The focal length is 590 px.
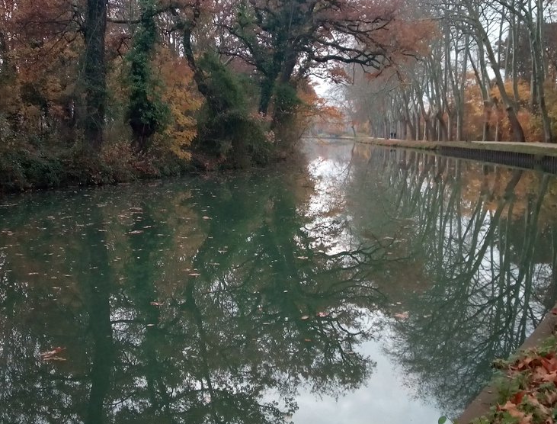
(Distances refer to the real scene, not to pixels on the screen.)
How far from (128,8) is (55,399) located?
24486 millimetres

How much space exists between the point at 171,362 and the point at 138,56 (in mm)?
16980

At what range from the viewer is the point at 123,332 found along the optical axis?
6.16 metres

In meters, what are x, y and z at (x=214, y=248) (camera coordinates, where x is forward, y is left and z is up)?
(10.36, 1.14, -0.64)

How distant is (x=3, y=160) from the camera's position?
16449 millimetres

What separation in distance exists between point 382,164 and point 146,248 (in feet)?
92.5

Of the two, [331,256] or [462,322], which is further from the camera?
[331,256]

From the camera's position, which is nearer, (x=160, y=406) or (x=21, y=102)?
(x=160, y=406)

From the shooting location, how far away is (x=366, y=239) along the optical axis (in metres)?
11.3

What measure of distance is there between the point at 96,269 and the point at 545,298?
612 centimetres

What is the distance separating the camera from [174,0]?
65.9 ft

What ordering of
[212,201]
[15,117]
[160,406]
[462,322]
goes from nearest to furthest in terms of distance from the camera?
[160,406]
[462,322]
[212,201]
[15,117]

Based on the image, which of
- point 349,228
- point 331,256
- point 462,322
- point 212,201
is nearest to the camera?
point 462,322

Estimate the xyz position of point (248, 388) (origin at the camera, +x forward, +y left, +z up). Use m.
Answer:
(4.92, 0.25, -1.48)

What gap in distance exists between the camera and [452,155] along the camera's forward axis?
131 ft

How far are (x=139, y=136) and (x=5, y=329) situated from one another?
16.6m

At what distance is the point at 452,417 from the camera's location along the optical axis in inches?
173

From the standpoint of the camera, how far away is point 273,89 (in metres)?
29.1

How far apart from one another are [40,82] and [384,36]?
1526cm

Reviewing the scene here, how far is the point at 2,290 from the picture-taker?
7.46 m

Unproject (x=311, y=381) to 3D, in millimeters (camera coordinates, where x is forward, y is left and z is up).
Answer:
(5114, -285, -1481)

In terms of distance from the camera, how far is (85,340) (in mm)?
5896

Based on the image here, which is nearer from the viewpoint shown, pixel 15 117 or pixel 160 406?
pixel 160 406
